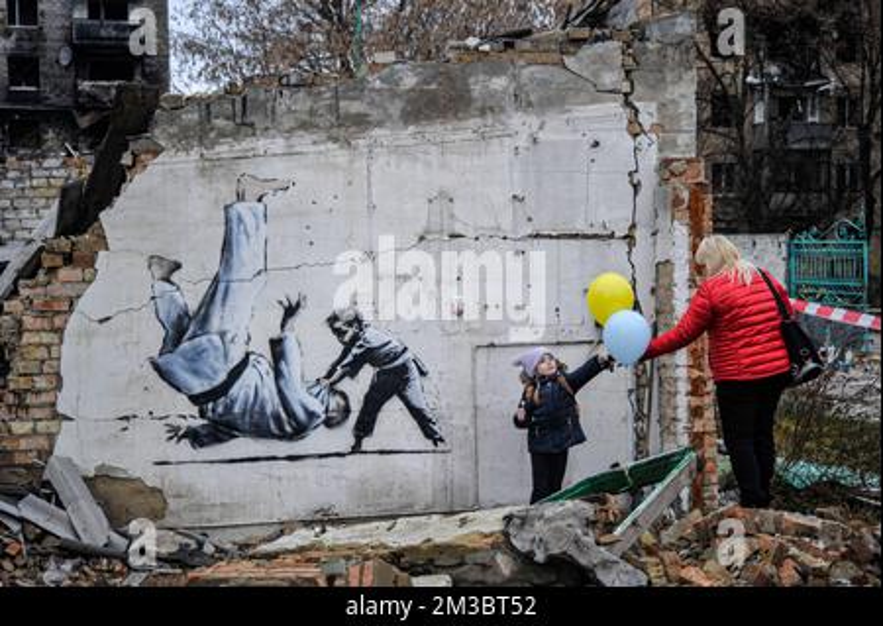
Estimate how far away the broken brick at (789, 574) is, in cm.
553.1
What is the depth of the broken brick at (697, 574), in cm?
559.0
